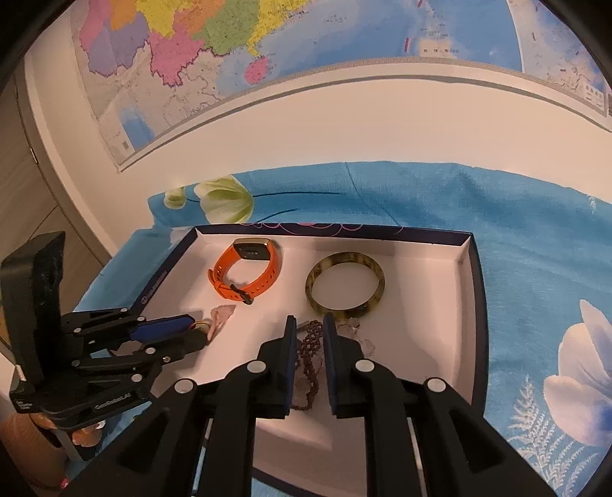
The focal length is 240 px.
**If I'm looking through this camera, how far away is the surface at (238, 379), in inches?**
2.7 in

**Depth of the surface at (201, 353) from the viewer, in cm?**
17.3 cm

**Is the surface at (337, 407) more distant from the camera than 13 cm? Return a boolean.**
false

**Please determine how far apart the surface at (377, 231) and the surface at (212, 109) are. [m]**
0.267 m

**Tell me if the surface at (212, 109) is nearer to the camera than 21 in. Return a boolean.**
true

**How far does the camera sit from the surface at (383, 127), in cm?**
20.0 cm

